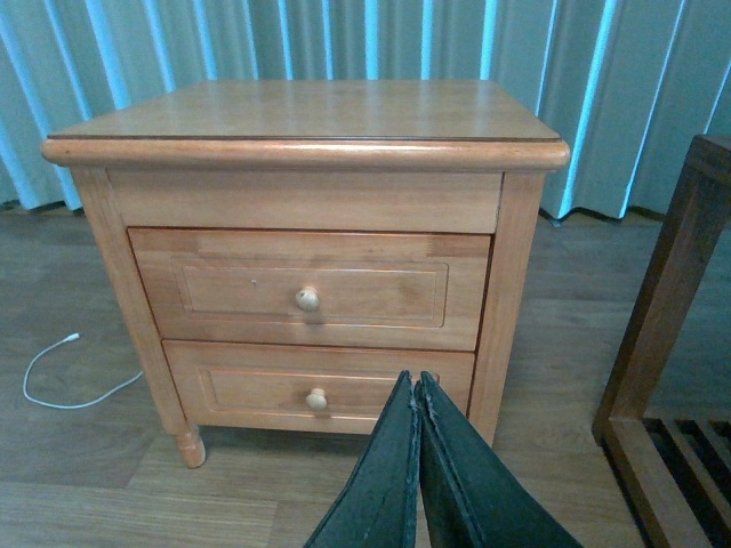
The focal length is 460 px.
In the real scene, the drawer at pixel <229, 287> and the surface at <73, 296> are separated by 839 mm, point to point.
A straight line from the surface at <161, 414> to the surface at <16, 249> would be 1077 mm long.
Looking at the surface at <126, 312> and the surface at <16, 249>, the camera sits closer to the surface at <126, 312>.
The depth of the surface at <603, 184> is 1466 mm.
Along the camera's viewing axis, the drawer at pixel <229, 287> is 498 mm out.
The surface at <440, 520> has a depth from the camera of 77 mm.
